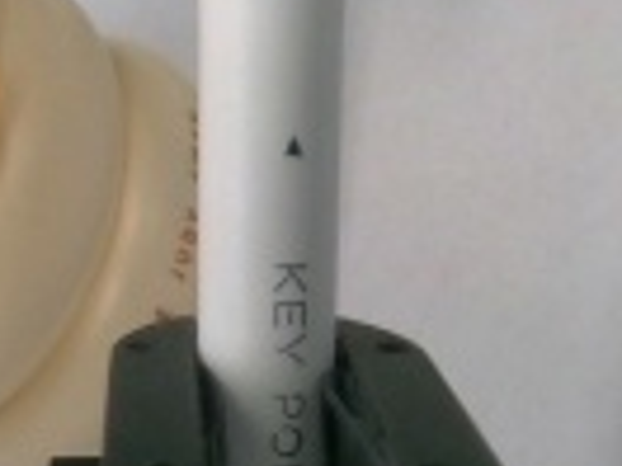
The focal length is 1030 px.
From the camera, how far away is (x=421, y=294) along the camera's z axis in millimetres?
187

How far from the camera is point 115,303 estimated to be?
0.186 metres

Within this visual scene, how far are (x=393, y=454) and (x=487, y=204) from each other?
0.112m

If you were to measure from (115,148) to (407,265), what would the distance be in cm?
5.7

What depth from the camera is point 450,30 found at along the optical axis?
20.6 cm

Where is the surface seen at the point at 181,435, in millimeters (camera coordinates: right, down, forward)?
(-11, 16, 81)

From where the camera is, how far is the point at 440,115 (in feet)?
0.656

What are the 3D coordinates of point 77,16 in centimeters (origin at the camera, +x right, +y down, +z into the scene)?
(-4.4, -4.1, 19.4)

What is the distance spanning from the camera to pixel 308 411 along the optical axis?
3.52 inches

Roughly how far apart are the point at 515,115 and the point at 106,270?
78 millimetres

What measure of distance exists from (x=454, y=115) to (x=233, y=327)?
0.386ft

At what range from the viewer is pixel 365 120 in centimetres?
21.0

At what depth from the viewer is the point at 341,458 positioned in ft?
0.289

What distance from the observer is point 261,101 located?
0.089m

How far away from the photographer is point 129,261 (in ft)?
0.614

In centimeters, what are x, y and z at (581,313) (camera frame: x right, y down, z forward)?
(4.2, 1.3, 16.9)
